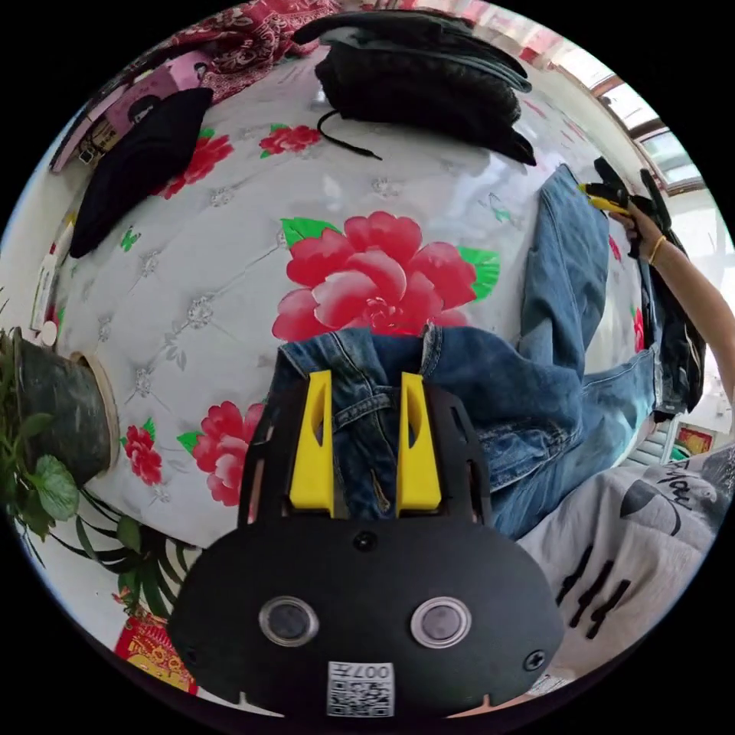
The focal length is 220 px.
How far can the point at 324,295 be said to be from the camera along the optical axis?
8.11 inches

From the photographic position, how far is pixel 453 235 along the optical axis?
0.221 m

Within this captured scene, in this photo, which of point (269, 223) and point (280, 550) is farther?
point (269, 223)

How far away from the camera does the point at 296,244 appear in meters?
0.200

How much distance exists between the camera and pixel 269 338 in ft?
0.663

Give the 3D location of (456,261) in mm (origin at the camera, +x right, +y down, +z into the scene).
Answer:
(103, -133, 222)

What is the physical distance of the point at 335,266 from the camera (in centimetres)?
20.6

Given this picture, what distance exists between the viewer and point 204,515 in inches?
7.69

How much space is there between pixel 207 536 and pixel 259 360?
0.268m

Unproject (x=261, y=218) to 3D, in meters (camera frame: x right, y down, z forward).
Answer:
(-0.125, -0.181, 0.192)

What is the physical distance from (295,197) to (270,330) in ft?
0.544

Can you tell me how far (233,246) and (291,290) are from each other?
3.81 inches

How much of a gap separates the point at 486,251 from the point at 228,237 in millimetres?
317

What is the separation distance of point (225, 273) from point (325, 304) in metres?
0.124

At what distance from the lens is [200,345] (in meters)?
0.193

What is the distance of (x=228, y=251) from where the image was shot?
0.190 meters

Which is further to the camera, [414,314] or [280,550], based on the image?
[414,314]

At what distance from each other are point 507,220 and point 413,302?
0.224 metres

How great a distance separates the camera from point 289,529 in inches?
1.87

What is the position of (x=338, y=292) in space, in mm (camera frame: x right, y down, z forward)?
(-31, -83, 207)

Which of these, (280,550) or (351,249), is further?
(351,249)
